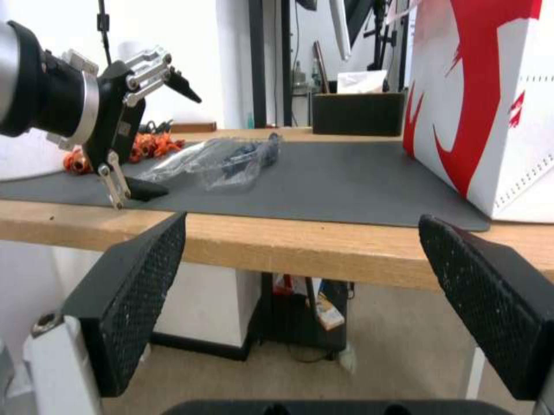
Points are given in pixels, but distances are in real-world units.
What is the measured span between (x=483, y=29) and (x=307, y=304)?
3.904ft

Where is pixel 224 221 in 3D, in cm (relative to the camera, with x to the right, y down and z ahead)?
(-5.8, 1.0, 30.1)

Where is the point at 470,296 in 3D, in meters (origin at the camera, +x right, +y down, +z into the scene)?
(0.060, 0.021, 0.087)

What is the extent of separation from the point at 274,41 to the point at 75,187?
40.95 inches

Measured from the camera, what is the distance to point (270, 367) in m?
1.172

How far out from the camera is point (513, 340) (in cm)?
7.1

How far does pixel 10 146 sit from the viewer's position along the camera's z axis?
1.492ft

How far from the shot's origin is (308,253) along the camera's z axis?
0.806 feet

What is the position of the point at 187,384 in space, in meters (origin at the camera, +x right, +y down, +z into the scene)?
(-0.369, 0.533, 1.125)

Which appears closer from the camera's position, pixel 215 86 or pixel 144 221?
pixel 144 221

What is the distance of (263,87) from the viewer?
1.048 metres

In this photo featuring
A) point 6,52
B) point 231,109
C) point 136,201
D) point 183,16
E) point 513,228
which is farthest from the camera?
point 231,109

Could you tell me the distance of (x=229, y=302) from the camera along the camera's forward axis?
1.152m

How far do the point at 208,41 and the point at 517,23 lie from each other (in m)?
0.853

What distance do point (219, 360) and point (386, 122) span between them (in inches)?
38.90

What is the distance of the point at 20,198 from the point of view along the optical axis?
0.399 meters

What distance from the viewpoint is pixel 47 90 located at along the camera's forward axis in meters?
0.246

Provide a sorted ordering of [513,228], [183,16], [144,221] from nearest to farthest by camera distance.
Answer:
[513,228], [144,221], [183,16]

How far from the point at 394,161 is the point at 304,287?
39.63 inches

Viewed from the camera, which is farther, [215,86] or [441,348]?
[441,348]

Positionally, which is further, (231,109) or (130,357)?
(231,109)

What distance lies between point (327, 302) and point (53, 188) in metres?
1.110

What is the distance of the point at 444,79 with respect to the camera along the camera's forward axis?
335 mm
